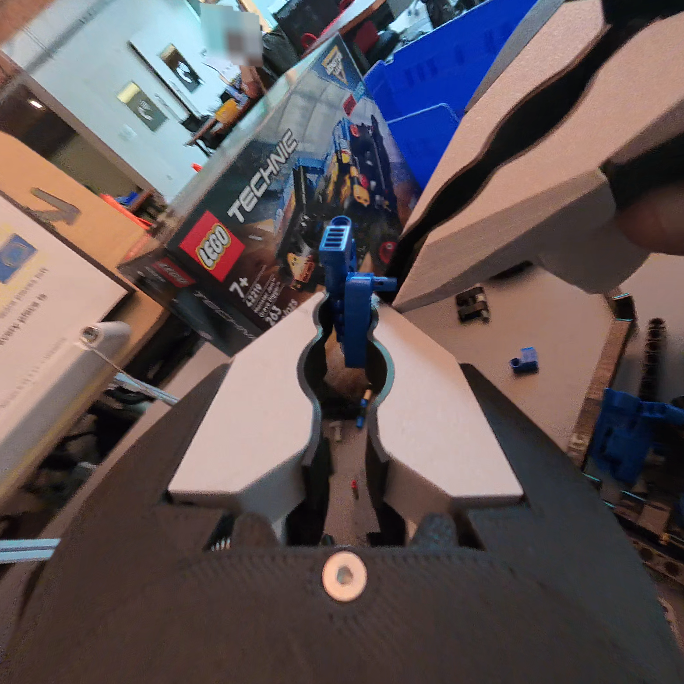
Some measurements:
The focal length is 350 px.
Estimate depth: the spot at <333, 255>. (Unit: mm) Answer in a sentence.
It's about 105 millimeters away.
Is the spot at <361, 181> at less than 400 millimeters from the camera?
Yes.
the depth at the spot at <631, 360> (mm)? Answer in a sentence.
It's 198 millimeters away.
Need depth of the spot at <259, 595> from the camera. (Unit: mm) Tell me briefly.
Approximately 48 millimeters.
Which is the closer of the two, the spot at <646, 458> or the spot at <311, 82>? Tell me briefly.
The spot at <646, 458>, by the look of it.
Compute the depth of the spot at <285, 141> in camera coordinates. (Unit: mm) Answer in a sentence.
That's 242 millimeters.
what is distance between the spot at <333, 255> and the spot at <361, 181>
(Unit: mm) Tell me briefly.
Straight line: 232 millimeters.
